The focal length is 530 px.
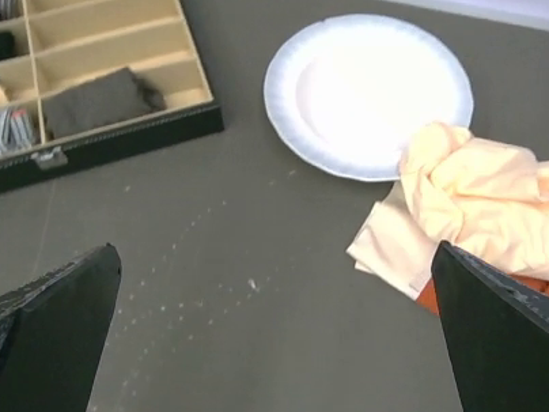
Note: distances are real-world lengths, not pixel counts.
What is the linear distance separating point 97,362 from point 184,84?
0.47m

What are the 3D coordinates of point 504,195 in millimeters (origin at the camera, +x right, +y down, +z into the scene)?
(199, -9, 452)

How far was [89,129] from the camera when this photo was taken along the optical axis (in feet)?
1.67

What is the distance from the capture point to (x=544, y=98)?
1.875 ft

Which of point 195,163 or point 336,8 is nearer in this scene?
point 195,163

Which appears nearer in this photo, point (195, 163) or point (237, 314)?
point (237, 314)

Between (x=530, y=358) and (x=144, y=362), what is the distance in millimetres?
409

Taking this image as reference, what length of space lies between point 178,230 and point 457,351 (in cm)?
40.4

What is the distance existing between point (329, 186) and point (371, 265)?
91mm

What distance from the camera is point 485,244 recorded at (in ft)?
1.43

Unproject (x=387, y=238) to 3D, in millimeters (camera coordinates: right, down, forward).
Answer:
(105, 30, 491)

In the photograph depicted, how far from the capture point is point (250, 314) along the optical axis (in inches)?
18.56

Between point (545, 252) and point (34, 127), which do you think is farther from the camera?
point (34, 127)

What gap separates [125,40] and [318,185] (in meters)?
0.26

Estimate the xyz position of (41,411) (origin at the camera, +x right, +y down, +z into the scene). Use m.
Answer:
(-0.044, 0.039, 0.103)

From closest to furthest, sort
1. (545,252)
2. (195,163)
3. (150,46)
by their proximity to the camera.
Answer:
(545,252)
(195,163)
(150,46)

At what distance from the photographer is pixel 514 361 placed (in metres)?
0.10

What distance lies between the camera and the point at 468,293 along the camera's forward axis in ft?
0.40

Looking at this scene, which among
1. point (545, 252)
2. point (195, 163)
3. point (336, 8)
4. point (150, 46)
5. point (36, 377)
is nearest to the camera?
point (36, 377)

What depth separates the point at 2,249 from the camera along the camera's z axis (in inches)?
19.87

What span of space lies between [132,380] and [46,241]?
6.22 inches

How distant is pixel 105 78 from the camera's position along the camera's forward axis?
51.6cm

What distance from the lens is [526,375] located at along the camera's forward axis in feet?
0.30
